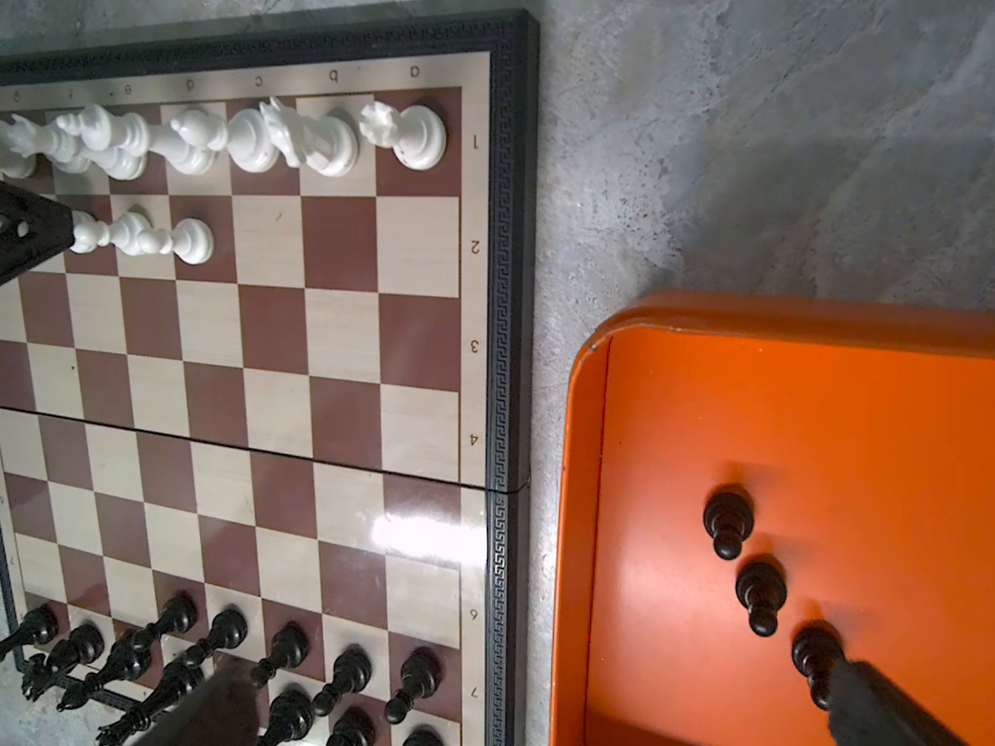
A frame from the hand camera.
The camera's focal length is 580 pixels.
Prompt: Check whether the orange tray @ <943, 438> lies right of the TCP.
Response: Yep.

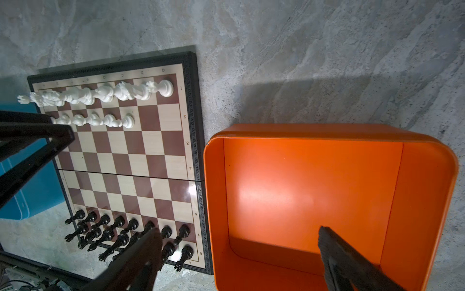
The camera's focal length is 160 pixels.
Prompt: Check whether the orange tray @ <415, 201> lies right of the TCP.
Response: Yep.

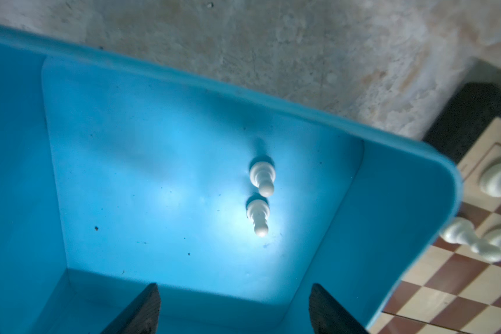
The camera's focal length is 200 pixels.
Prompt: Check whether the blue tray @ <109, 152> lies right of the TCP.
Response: Nope.

